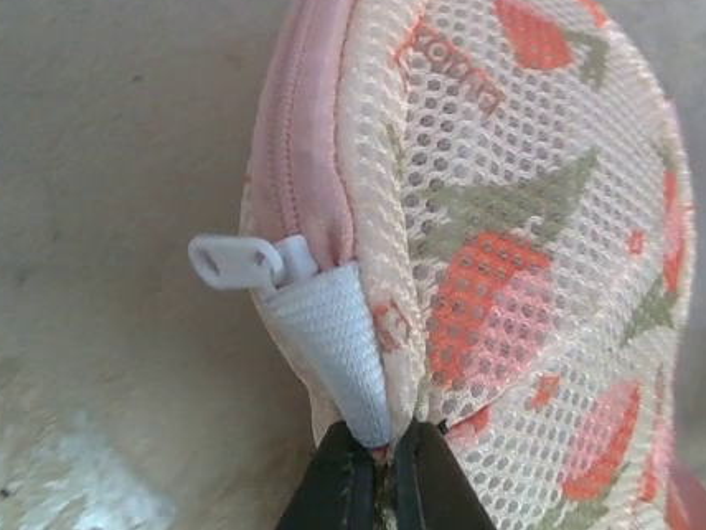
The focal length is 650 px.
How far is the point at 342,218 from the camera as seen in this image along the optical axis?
0.291ft

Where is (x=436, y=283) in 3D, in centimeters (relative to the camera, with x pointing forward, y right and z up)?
(11.1, 1.4, -0.3)

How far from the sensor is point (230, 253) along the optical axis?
0.088 metres

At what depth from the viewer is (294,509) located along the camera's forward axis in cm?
6.8

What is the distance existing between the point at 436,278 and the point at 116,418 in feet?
0.256

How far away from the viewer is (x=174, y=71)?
15.1 cm

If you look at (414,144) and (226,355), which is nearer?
(414,144)

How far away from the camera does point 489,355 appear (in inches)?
4.58

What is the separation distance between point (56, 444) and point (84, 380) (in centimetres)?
1.3

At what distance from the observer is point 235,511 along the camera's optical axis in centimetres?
15.8

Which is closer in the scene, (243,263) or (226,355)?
(243,263)

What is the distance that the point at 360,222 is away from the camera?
0.290 ft

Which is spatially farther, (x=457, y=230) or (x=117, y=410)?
(x=117, y=410)

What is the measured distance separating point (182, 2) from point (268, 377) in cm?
9.4

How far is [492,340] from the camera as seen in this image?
117mm

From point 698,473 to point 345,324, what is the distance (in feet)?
0.925

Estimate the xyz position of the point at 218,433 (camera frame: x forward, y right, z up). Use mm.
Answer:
(156, -32, -40)

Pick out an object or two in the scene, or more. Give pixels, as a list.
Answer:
- laundry bag (505, 210)
